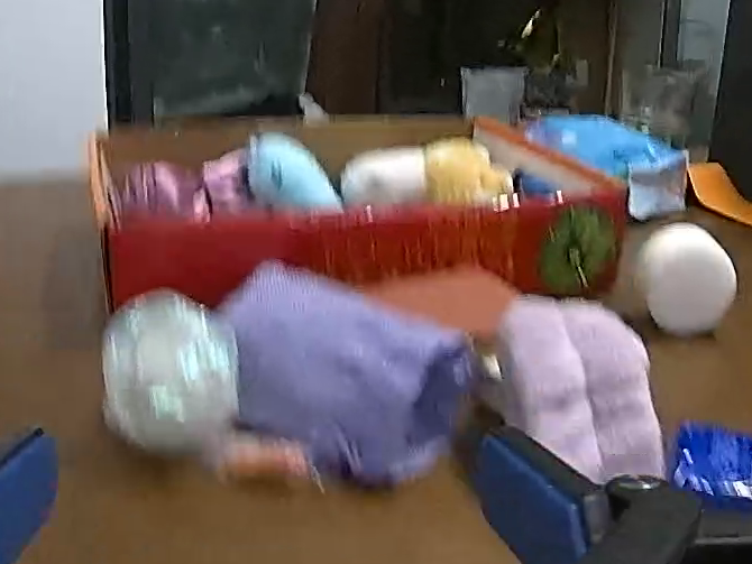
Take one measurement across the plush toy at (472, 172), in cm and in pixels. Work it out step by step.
Actual span ~ 6.0 cm
Endpoints: (425, 172), (505, 172)
Span in the image = 505 - 425 = 80 px
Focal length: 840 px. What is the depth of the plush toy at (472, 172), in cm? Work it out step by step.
Distance = focal length * actual span / span in the image = 840 * 6.0 / 80 = 63.0 cm
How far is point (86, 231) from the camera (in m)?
0.62
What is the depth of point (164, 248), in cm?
43.8
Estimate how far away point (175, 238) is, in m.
0.44
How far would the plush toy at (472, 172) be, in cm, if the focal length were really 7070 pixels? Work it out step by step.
Distance = focal length * actual span / span in the image = 7070 * 6.0 / 80 = 530.2 cm
